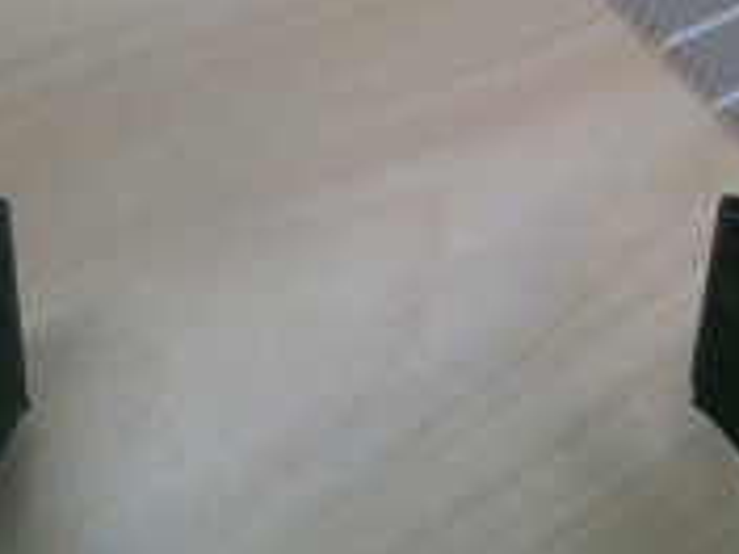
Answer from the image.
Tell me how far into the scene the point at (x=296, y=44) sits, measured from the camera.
~13.6 cm
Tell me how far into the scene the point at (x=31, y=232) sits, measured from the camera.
~11.5 cm
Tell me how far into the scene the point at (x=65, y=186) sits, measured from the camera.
~11.9 cm
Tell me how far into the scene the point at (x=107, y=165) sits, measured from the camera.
~12.1 cm
